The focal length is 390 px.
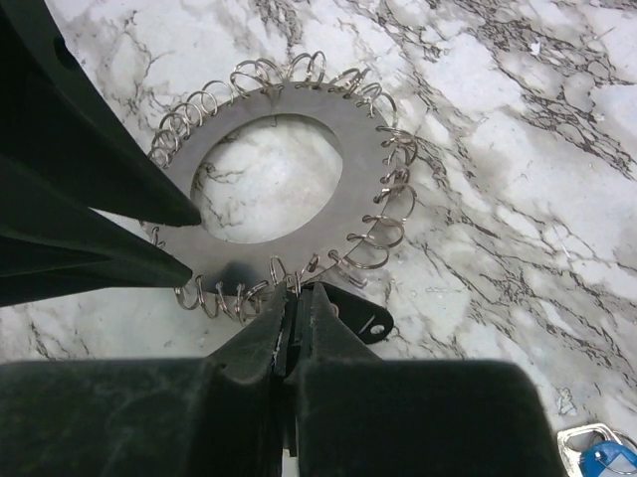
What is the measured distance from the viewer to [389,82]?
23.3 centimetres

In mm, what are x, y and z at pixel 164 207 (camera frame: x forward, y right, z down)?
(154, -62, -14)

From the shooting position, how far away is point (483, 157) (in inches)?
8.24

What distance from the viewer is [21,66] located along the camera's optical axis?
0.099m

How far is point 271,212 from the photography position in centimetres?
22.0

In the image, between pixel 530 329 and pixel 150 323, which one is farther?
pixel 150 323

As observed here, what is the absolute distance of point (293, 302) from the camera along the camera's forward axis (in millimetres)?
120

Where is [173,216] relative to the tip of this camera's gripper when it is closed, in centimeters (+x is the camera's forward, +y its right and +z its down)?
(1.1, -5.5, -3.0)

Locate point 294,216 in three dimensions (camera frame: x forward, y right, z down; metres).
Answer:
(0.216, -0.015, -0.014)

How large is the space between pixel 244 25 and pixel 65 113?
0.191 meters

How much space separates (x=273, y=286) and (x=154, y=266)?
0.203 feet

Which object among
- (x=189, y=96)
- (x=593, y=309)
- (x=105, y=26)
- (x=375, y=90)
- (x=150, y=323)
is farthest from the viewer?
(x=105, y=26)

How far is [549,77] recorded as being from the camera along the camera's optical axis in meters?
0.217

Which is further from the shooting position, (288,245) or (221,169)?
(221,169)

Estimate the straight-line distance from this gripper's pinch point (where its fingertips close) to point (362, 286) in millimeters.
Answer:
56

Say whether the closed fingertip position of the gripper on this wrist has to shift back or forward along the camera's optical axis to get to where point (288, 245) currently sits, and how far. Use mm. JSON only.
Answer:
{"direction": "forward", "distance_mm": 44}

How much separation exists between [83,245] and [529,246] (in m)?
0.189

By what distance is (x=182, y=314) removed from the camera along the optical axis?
0.209 metres

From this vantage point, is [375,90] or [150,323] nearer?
[150,323]

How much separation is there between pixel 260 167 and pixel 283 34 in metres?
0.099

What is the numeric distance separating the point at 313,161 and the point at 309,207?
28 millimetres

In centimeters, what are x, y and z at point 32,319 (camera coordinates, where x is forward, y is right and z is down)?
(22.3, -16.8, 4.5)

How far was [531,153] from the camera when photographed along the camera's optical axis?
0.206m

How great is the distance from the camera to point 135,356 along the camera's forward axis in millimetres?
207

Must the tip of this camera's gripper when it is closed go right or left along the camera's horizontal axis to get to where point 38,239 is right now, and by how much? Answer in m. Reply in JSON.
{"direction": "left", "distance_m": 0.065}

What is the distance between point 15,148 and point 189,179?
0.358ft

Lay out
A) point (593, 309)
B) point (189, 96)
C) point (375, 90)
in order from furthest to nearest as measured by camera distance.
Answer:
point (189, 96)
point (375, 90)
point (593, 309)
